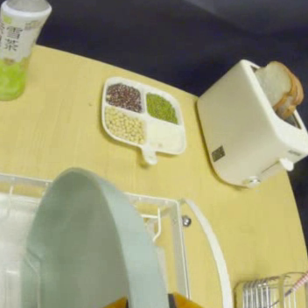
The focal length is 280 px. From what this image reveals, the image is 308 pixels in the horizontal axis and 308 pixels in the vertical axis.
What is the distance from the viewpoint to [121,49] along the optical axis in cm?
60.3

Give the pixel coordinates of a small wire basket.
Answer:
[275,304]

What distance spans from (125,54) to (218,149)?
1.101ft

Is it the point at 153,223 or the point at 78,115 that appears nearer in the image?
the point at 153,223

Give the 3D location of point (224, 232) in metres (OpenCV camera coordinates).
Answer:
(0.124, 0.154, 0.463)

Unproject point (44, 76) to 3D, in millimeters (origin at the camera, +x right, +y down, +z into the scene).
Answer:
(-197, -168, 471)

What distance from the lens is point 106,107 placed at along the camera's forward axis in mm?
473

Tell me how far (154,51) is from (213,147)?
0.300 m

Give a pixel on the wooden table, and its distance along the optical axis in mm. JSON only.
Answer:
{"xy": [38, 131], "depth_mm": 394}

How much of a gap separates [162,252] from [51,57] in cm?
46.4

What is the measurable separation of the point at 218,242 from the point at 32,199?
304 millimetres

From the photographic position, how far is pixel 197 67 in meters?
0.671

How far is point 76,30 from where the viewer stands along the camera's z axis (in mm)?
540

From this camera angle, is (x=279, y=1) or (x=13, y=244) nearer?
(x=13, y=244)

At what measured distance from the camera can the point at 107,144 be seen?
17.58 inches

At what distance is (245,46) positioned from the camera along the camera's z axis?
615 millimetres

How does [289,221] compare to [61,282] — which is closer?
[61,282]

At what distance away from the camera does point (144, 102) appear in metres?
0.536

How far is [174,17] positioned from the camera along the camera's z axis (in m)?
0.539

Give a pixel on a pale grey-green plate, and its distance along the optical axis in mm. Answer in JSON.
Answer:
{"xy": [86, 253], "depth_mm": 211}
